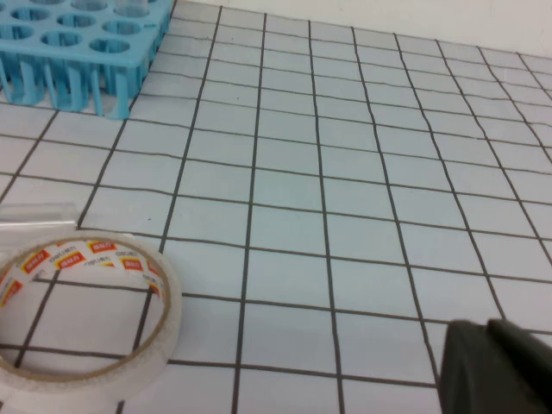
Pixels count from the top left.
Query: Quick one: depth of the point at (169, 307)?
Result: 248 mm.
Query: The point at (92, 210) to the point at (78, 372), how far?
Result: 113 mm.
Query: The point at (169, 307) is how far from the point at (125, 200)?
Result: 114 mm.
